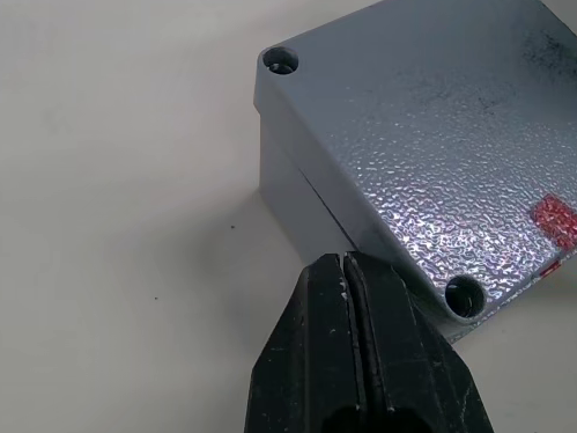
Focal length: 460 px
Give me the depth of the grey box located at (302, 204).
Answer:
0.11 meters.
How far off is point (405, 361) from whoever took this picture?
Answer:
0.06 meters.
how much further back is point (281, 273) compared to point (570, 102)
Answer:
0.03 meters.
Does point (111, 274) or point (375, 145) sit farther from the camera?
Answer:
Point (111, 274).
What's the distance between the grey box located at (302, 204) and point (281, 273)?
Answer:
0.03 meters.
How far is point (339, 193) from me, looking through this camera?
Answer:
0.09 meters.
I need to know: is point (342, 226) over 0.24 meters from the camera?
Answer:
No.
